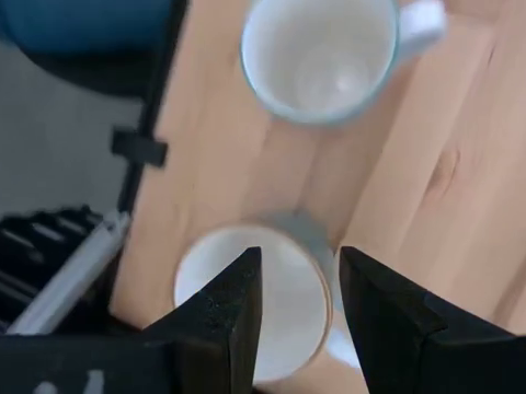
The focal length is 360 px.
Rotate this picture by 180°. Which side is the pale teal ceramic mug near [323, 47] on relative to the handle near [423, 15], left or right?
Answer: right
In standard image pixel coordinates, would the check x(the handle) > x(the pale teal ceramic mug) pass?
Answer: yes
